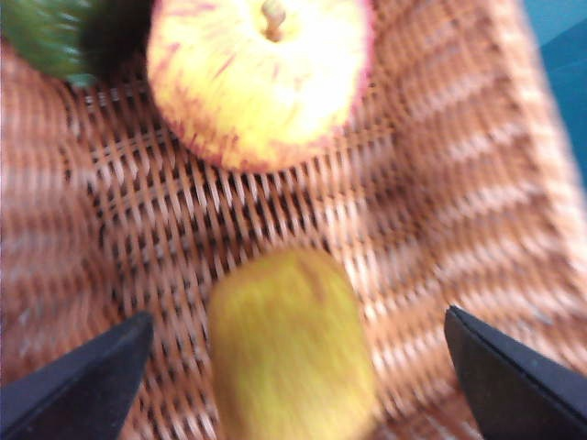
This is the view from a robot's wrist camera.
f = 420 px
[request] how far apart the wicker basket @ (440, 183) and the yellowish fruit @ (289, 352)
a. 28 centimetres b. 10 centimetres c. 16 centimetres
[reply] b
[request] how far apart the point at (96, 168) and the point at (89, 117)
a. 2 centimetres b. 4 centimetres c. 1 centimetre
[reply] a
[request] how far apart the point at (500, 54) and the red-yellow apple @ (261, 77)
a. 5 centimetres b. 9 centimetres c. 14 centimetres d. 23 centimetres
[reply] b
[request] how far apart the point at (530, 266) and the point at (504, 265)
Report lengths in cm. Round it.
[reply] 1 centimetre
[request] how far apart the point at (177, 27) and the point at (559, 248)
a. 59 centimetres b. 28 centimetres c. 14 centimetres
[reply] c
[request] depth check: the wicker basket @ (440, 183) beyond the red-yellow apple @ (261, 77)?
a. Yes b. No
[reply] a
[request] Tell me if the point at (96, 168) is beyond 7.9 centimetres from the camera.
a. No b. Yes
[reply] b
[request] Which of the point at (89, 117) or the yellowish fruit @ (289, 352) is the shorter distance from the camera?
a. the yellowish fruit @ (289, 352) b. the point at (89, 117)
[reply] a
